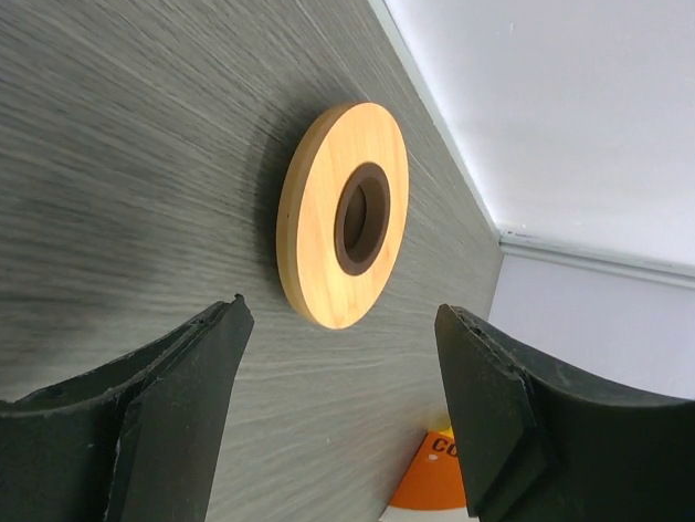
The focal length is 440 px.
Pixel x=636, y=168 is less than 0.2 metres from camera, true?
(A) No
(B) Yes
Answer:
A
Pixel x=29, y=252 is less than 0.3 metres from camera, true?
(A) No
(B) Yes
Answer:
B
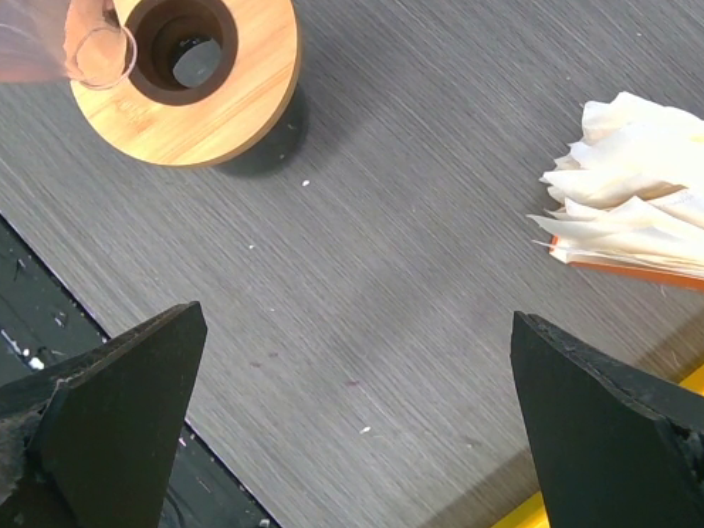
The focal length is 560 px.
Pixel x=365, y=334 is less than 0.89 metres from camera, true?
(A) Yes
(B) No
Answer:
A
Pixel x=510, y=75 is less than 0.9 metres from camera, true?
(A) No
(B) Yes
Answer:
B
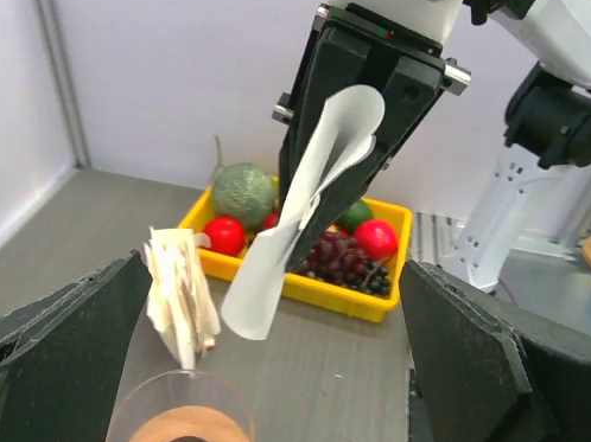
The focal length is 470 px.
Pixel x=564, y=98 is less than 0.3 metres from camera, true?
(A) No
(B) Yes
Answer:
A
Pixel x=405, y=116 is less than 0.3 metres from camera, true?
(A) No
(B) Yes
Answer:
B
